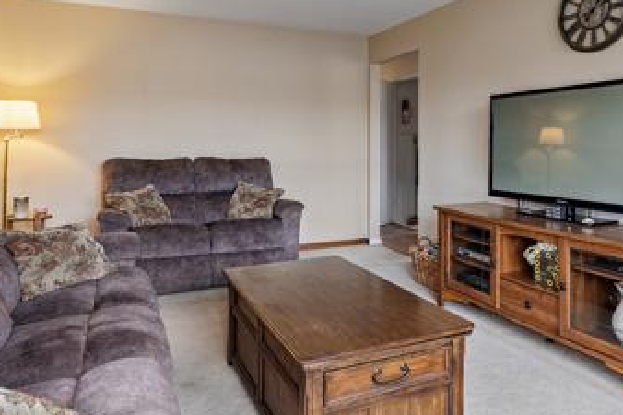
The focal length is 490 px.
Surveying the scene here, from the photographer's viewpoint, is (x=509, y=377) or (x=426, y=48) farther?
(x=426, y=48)

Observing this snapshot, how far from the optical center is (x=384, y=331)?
173 centimetres

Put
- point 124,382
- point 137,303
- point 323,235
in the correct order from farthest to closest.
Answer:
point 323,235
point 137,303
point 124,382

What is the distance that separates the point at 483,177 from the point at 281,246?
1.74m

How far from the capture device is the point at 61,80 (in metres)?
4.41

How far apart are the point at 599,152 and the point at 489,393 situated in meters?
1.47

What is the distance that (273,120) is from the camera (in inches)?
203

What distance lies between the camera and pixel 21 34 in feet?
14.0

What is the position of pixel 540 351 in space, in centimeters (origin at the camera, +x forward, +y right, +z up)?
(269, 128, -79)

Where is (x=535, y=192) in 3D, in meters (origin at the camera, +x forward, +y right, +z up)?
(3.10, 1.47, 0.10)

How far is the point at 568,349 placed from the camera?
2.69m

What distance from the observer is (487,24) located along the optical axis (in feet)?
12.0

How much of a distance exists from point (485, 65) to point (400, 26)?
1447 mm

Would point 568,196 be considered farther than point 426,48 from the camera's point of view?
No

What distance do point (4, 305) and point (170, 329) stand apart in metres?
1.23

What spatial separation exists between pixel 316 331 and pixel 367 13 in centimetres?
361

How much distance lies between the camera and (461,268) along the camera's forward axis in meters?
3.35

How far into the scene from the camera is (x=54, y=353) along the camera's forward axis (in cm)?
171

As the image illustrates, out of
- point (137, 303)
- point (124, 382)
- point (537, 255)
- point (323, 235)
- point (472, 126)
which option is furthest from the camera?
point (323, 235)

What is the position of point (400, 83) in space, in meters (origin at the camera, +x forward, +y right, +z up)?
(6.98, 1.33, 1.81)

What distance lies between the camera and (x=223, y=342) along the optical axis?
2.93 m

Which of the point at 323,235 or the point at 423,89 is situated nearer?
the point at 423,89

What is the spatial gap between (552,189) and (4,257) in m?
2.95
